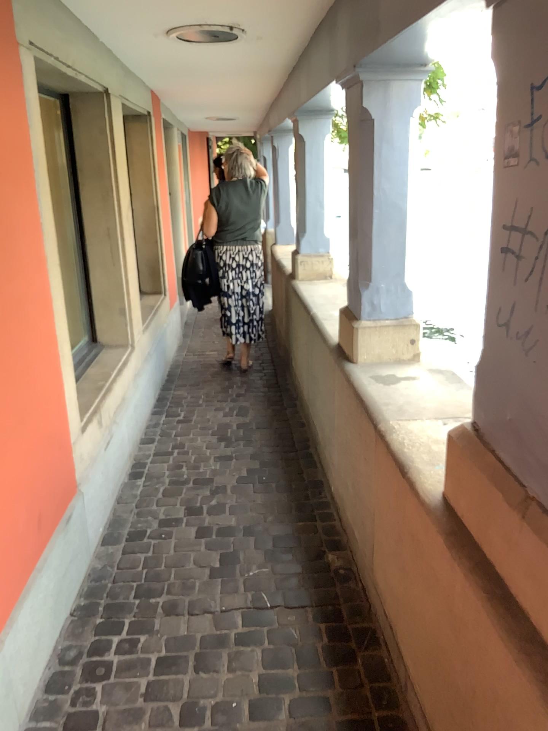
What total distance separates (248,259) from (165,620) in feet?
9.51

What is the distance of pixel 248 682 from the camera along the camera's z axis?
5.94ft

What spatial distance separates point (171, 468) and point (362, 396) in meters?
1.36

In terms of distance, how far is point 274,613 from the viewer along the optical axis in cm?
209

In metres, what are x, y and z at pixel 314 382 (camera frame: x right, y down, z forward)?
(0.22, 0.13, 3.25)

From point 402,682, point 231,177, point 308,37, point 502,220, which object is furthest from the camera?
point 231,177

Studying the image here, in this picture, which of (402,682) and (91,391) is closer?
(402,682)

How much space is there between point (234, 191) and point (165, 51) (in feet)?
3.88

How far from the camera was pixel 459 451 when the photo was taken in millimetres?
1401

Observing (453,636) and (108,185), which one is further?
(108,185)

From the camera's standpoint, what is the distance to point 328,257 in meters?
4.38

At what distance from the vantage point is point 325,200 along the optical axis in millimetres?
4348

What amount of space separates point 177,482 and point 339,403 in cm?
99

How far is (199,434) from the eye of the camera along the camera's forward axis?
11.6ft

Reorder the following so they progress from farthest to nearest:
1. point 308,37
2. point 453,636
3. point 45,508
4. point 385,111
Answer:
point 308,37 > point 385,111 > point 45,508 > point 453,636

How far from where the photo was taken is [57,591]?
1.99m

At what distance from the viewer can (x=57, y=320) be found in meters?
2.07

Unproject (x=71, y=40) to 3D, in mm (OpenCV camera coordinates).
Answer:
(-842, -1326, 2562)

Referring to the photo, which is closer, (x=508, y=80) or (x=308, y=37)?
(x=508, y=80)

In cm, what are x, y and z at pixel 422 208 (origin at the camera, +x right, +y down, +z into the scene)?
(59, -59, 241)

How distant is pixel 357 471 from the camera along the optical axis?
2211 mm

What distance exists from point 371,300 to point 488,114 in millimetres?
808

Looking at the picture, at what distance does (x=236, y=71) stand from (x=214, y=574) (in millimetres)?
3118
